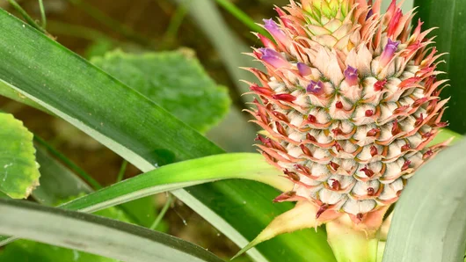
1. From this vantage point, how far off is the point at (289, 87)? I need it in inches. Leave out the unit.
14.5
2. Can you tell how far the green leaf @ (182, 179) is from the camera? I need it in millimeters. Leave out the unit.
369
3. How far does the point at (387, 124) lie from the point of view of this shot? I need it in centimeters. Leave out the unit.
36.4
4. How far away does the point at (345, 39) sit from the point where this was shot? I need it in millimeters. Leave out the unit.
357
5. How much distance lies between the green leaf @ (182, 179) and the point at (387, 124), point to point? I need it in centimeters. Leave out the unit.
9.1
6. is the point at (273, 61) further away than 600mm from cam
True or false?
False.
